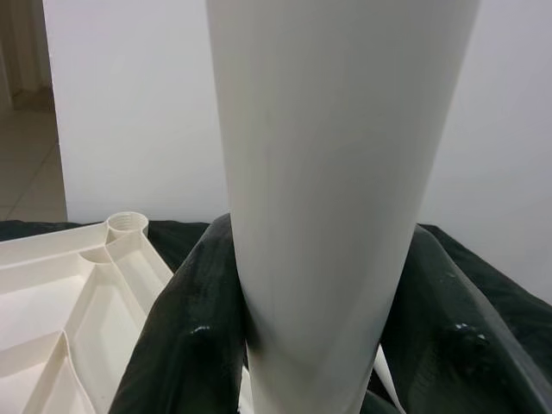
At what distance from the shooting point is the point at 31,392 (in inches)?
12.54

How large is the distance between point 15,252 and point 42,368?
16.8cm

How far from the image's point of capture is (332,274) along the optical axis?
55 millimetres

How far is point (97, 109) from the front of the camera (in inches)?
16.73

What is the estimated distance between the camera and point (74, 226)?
1.580ft

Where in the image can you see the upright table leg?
[332, 198]

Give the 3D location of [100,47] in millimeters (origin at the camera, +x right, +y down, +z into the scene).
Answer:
(-213, -184, 397)

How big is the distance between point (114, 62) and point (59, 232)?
0.236 m

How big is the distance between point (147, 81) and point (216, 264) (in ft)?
1.417

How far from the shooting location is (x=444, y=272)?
2.50 inches

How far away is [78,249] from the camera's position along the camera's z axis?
0.480 metres

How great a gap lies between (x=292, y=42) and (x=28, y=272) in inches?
20.01

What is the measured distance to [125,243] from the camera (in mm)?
506

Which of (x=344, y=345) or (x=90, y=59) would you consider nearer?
(x=344, y=345)

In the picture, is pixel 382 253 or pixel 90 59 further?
pixel 90 59

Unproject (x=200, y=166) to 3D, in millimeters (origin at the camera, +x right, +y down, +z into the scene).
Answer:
(-122, -60, 507)

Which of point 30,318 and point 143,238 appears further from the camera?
point 143,238

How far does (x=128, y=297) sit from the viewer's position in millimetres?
434
